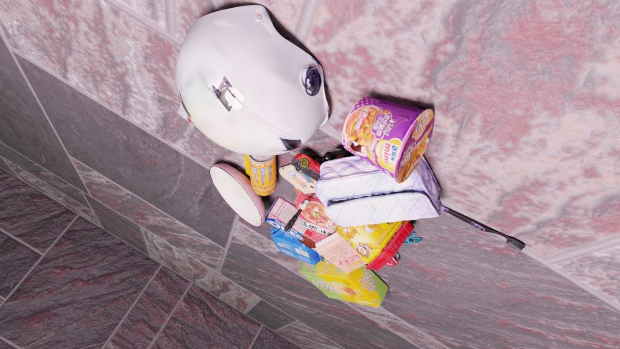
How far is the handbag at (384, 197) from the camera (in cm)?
75.1
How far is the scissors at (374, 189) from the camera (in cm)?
84.1
